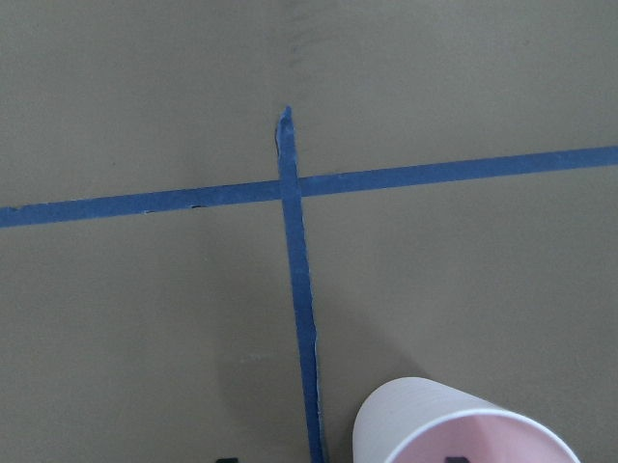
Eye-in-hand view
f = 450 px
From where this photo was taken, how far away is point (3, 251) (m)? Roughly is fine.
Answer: 0.22 metres
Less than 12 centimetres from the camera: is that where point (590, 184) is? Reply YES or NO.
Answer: NO
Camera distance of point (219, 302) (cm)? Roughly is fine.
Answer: 22 centimetres
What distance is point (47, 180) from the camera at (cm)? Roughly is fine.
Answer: 22 centimetres
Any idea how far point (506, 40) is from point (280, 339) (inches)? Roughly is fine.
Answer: 8 inches
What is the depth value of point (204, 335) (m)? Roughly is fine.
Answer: 0.22 metres
